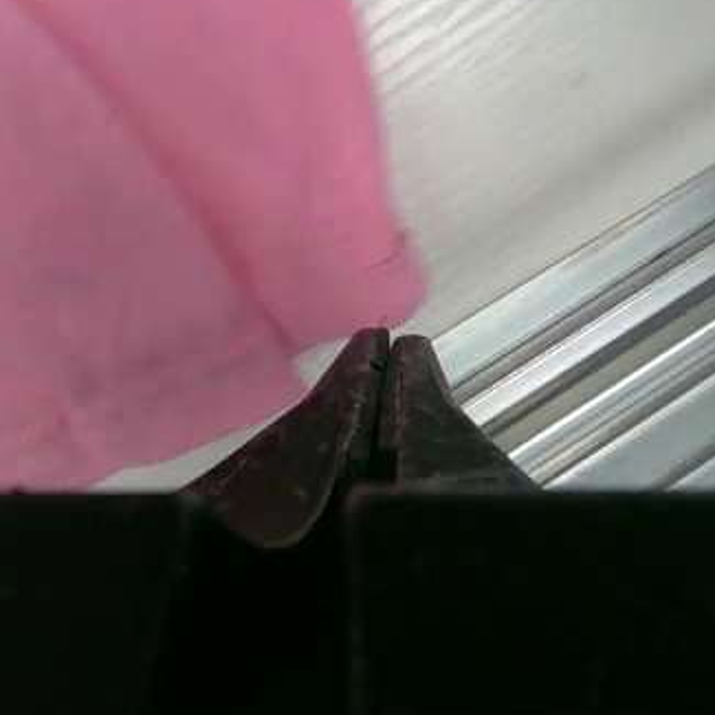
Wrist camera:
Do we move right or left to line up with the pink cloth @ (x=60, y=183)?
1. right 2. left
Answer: 2.
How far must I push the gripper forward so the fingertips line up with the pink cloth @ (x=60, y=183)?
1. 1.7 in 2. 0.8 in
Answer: 1.
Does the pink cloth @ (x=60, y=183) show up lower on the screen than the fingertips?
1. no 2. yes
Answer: 1.
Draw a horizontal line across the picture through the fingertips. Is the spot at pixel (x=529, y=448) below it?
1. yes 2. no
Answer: 1.
